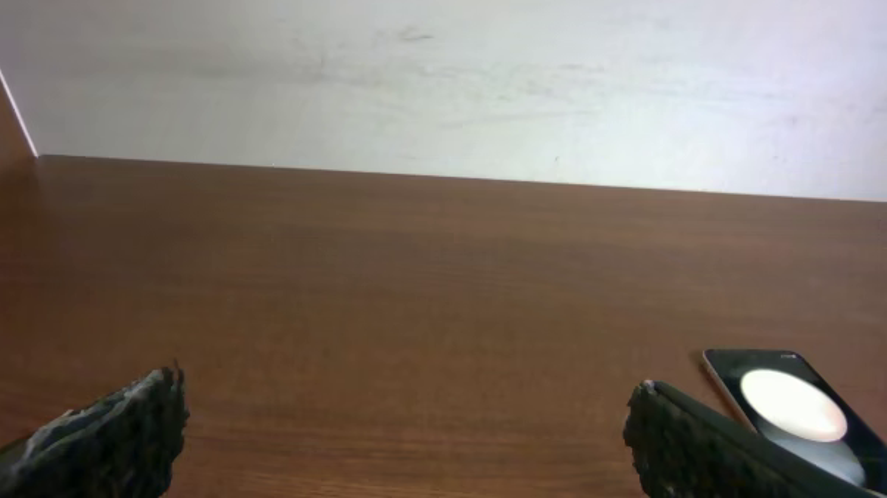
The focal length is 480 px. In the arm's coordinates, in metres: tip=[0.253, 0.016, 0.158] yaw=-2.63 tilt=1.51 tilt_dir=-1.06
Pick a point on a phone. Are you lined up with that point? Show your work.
Phone: at (796, 408)
Going straight down, the gripper lands: below the picture
Gap right in the picture ≈ 0.246 m
Gap up in the picture ≈ 0.143 m
Picture right, in the arm's axes = (cos(yaw), sin(yaw)) = (cos(-2.63), sin(-2.63)) = (-0.872, -0.490)
Picture up, in the arm's axes = (-sin(yaw), cos(yaw)) = (0.490, -0.872)
Move = gap right · picture right + gap up · picture up = 0.246 · (-0.872, -0.490) + 0.143 · (0.490, -0.872) = (-0.144, -0.245) m
Target = tip + move = (0.253, 0.016) + (-0.144, -0.245) = (0.109, -0.229) m
Length of the move = √((-0.144)² + (-0.245)²) = 0.284 m
Lined up (within 0.02 m)? 0.284 ≥ 0.02, so no
